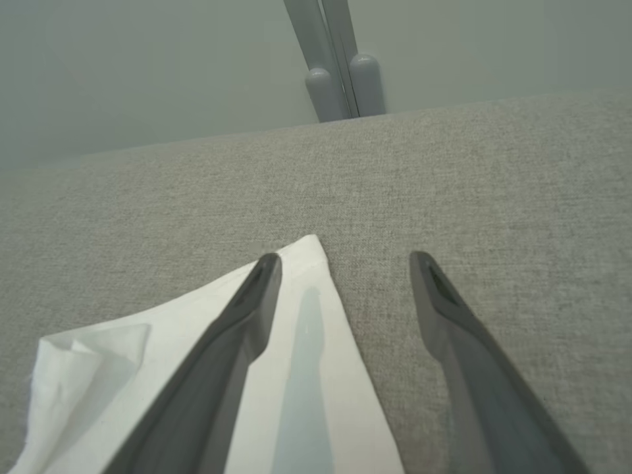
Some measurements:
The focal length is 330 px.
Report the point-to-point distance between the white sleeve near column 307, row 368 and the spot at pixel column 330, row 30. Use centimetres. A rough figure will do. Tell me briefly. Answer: About 40 cm, straight-line.
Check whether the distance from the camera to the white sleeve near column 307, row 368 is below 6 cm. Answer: No.
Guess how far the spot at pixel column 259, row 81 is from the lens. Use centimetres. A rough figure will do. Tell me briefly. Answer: Close to 45 cm.
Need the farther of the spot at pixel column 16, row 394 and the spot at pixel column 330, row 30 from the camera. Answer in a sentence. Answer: I think the spot at pixel column 330, row 30.
